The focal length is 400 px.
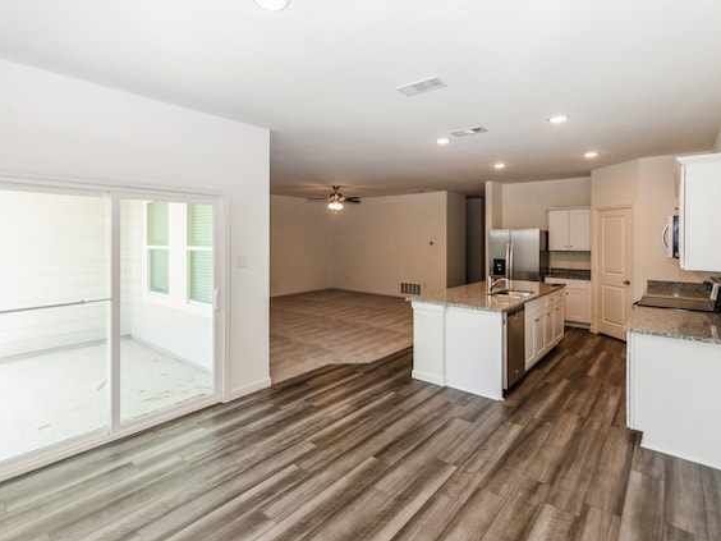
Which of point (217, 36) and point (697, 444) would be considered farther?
point (697, 444)

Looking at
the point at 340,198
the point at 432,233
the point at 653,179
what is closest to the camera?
the point at 653,179

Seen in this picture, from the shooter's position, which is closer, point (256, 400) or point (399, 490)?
point (399, 490)

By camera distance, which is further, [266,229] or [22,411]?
[266,229]

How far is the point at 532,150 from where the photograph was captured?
499 cm

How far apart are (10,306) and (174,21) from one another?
2121mm

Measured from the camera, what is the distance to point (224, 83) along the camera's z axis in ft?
9.10

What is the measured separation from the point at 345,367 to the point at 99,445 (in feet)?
8.41

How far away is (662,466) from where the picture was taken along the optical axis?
2.77m

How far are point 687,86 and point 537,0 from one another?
1.87 m

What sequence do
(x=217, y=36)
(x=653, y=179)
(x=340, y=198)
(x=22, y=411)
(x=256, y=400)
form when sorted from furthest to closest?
(x=340, y=198)
(x=653, y=179)
(x=256, y=400)
(x=22, y=411)
(x=217, y=36)

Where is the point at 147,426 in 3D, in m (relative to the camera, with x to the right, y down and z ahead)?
(-1.73, 1.27, 3.15)

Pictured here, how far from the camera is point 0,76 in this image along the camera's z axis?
2364mm

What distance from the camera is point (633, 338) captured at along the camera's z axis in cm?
309

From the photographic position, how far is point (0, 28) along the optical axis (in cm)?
203

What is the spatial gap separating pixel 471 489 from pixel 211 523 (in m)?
1.52

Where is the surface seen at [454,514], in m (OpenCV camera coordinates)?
(0.52, 1.36, 2.23)

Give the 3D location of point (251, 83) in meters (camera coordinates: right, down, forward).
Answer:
(-0.78, -1.32, 2.78)

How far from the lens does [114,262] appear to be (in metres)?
2.96

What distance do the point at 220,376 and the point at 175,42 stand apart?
8.91 ft

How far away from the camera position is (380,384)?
13.8 feet

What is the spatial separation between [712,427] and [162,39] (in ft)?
13.9

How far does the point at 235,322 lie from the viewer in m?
3.74
